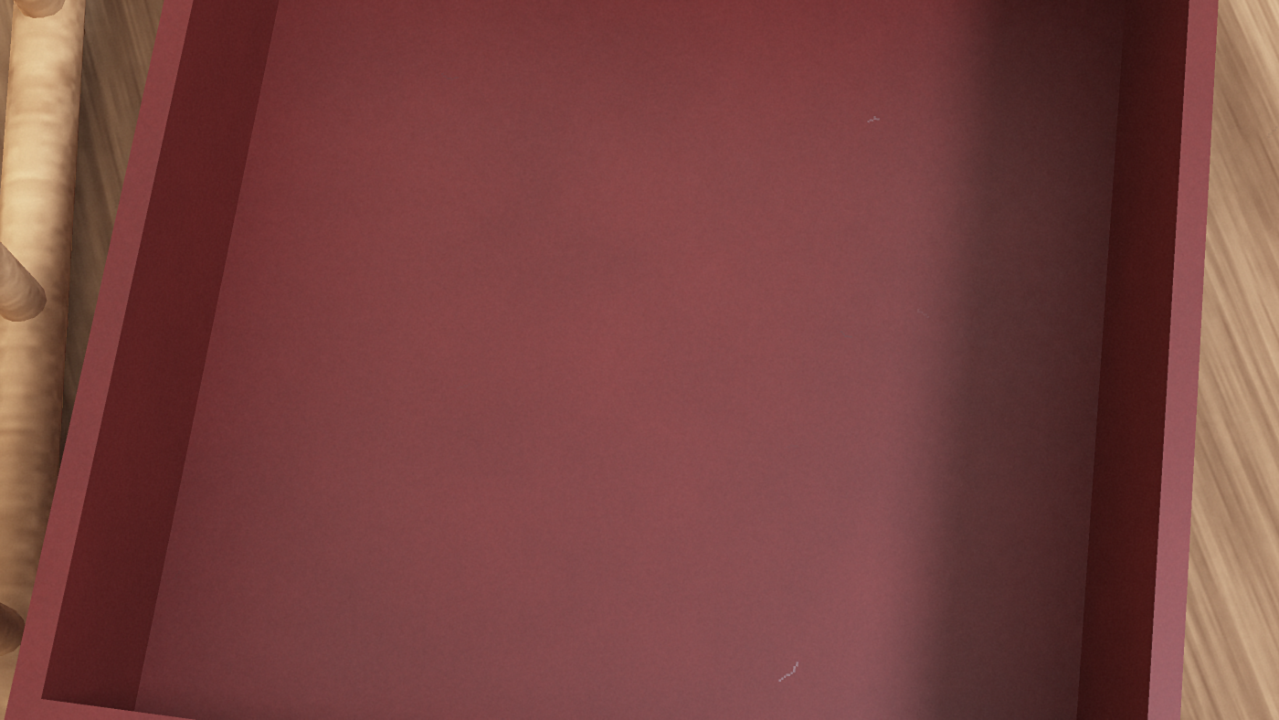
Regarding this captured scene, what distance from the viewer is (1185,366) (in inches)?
10.05

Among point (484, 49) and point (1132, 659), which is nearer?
point (1132, 659)

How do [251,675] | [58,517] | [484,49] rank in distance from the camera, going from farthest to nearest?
1. [484,49]
2. [251,675]
3. [58,517]

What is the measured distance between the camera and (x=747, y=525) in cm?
29.4

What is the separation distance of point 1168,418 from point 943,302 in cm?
5.7

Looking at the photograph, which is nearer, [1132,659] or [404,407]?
[1132,659]

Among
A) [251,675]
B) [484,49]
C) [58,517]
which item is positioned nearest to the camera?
[58,517]

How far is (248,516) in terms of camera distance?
0.966ft

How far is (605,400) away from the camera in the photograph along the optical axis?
0.30 meters

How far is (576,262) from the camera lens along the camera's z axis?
0.31 meters

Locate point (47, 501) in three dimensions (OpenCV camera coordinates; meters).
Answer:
(-0.088, 0.021, 0.288)

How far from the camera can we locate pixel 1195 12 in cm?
27.0

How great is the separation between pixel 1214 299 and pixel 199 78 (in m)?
0.16

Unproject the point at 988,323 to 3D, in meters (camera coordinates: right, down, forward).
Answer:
(0.054, -0.006, 0.303)

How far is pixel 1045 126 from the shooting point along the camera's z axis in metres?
0.31

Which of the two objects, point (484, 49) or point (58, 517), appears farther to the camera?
point (484, 49)

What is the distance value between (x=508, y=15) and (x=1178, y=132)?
111 millimetres

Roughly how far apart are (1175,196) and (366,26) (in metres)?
0.13

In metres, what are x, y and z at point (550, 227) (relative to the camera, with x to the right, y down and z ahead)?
(-0.014, -0.021, 0.307)

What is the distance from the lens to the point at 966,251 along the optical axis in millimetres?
306

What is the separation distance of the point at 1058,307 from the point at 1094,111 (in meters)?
0.03

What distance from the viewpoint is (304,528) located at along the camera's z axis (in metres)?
0.29
